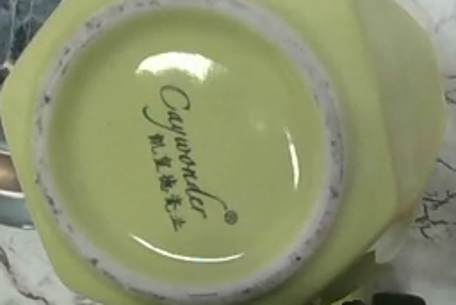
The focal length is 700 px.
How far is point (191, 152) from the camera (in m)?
0.103
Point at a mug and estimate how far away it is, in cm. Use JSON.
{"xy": [223, 116], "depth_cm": 10.0}
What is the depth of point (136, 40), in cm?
9.9
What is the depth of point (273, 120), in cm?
9.9
